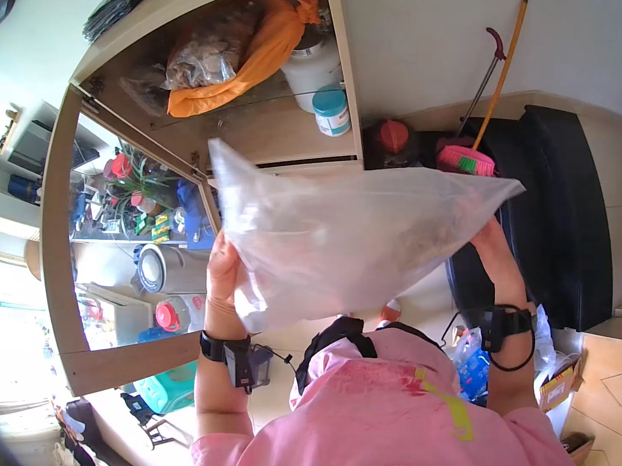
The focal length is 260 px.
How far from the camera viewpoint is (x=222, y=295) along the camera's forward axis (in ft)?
1.042

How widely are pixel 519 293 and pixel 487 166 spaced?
125.1 centimetres

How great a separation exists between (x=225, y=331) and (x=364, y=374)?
0.215 m

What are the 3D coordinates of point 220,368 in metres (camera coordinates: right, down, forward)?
(-0.136, 0.201, 0.331)

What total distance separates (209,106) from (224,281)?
418 mm

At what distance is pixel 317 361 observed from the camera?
1.688 ft

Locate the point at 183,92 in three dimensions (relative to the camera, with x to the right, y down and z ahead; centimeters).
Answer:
(-29.8, -31.0, 47.8)

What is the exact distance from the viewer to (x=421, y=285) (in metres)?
1.430

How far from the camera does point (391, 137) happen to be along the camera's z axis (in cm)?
109.6

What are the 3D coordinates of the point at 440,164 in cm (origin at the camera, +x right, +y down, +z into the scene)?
(70.8, -37.2, 127.3)

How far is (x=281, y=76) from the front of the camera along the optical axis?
0.827 m

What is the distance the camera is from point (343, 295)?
375mm

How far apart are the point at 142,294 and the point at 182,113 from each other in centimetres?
199.7

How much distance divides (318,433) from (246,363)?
0.440 ft

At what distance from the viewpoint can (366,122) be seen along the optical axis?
3.775 ft

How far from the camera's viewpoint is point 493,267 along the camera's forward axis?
346 mm

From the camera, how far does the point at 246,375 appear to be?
302mm
